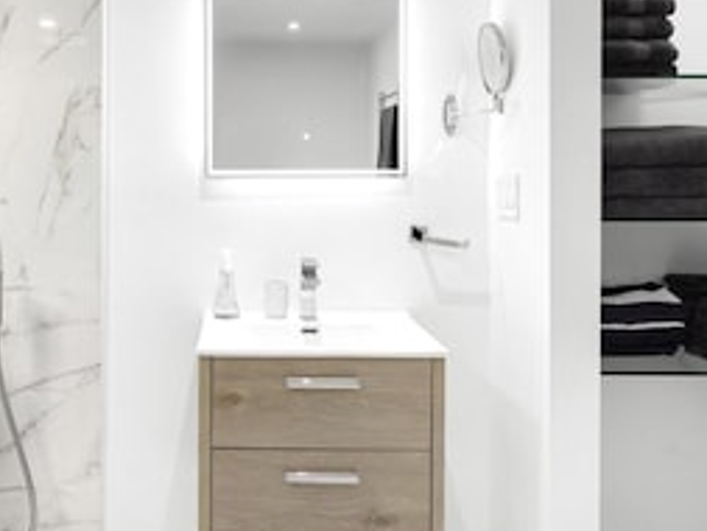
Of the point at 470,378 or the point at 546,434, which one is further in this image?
the point at 470,378

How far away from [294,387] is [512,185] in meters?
0.82

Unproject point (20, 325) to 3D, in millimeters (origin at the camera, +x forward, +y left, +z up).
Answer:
(2572, 997, -180)

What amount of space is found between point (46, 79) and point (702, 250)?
6.60 ft

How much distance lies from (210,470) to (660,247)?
4.85 feet

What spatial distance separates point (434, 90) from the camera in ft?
8.87

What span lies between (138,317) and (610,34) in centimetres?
154

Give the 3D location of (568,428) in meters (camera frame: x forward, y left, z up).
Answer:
(2.26, -0.50, -0.38)

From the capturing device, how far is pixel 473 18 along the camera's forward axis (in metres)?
2.69

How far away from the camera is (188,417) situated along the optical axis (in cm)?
269

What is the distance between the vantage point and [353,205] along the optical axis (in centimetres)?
270

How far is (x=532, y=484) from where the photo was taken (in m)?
2.41

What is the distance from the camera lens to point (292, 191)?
2678mm

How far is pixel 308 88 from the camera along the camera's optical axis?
265cm

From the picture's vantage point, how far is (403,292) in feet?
8.99

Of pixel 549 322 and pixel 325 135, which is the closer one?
pixel 549 322

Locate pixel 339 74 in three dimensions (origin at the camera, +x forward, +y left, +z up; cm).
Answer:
(266, 5, 58)

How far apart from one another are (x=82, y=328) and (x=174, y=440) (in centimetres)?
44

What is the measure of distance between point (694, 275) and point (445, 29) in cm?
101

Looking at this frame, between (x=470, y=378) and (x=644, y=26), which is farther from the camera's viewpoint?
(x=470, y=378)

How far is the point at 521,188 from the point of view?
2.42 metres
